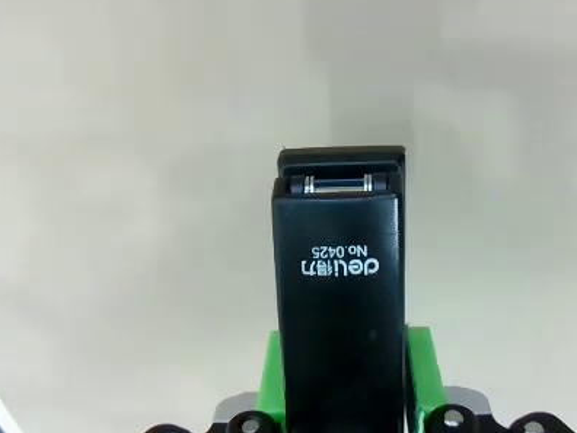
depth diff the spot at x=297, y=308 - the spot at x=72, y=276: -18 centimetres.
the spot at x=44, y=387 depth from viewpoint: 36 centimetres.
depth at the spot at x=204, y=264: 27 centimetres.
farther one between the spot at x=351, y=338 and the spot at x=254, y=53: The spot at x=254, y=53.
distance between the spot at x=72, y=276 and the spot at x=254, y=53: 18 centimetres.
